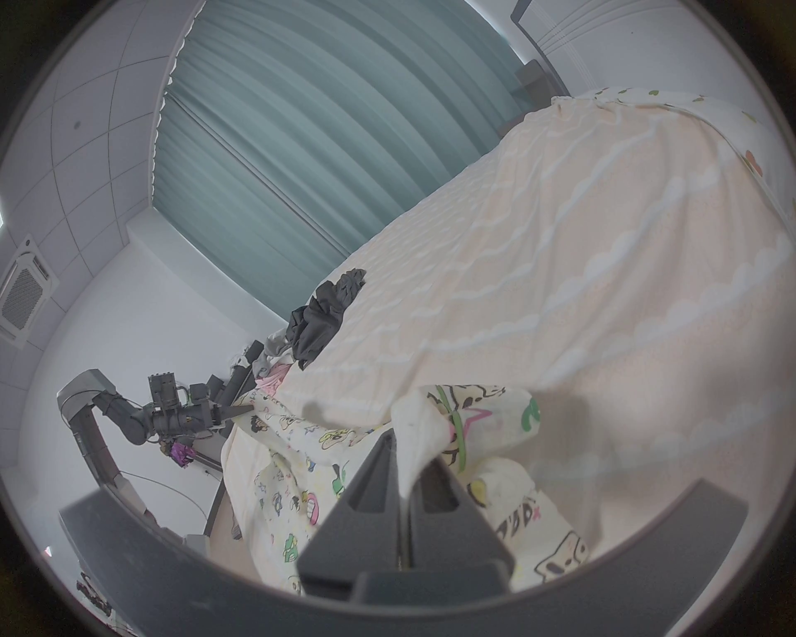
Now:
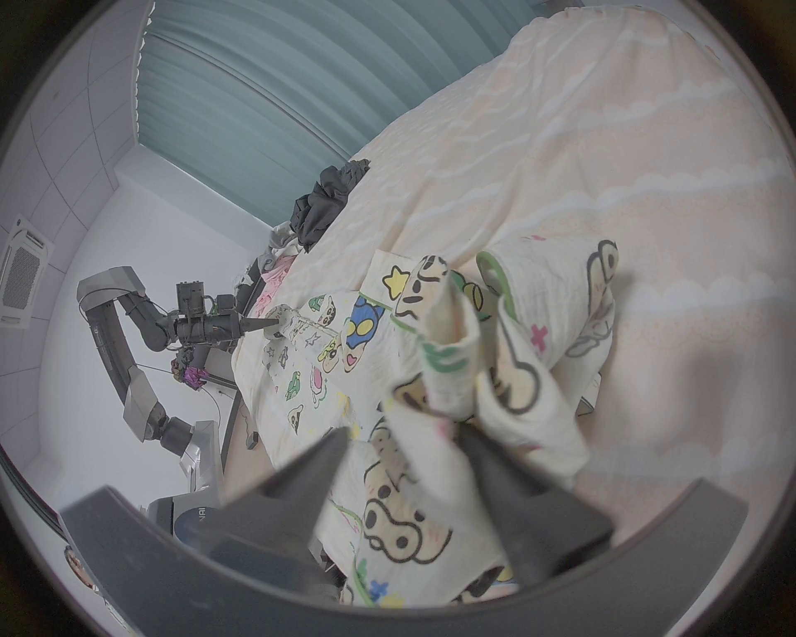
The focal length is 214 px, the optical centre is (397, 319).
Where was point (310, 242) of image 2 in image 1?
[305, 360]
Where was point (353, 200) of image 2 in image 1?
[348, 323]
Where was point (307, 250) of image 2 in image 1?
[302, 367]
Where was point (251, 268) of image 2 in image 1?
[248, 350]
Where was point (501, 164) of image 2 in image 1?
[506, 363]
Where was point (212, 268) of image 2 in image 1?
[208, 346]
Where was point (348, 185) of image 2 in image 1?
[343, 302]
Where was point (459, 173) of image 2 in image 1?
[459, 354]
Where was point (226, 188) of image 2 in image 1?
[231, 269]
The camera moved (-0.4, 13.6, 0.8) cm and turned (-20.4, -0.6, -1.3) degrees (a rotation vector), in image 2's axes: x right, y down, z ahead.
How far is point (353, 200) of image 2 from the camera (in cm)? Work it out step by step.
In image 1: (348, 323)
Lens distortion: too large to triangulate
Estimated depth ≈ 55.0 cm
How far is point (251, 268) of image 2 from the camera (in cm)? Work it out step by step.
In image 1: (248, 350)
Lens distortion: too large to triangulate
Estimated depth ≈ 225.8 cm
